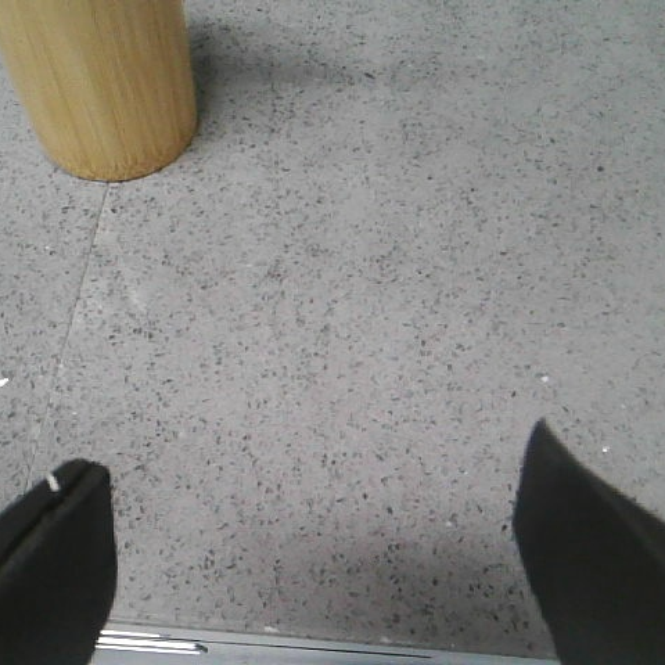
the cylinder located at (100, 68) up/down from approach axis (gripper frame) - 6.7 cm up
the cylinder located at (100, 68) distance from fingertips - 22.0 cm
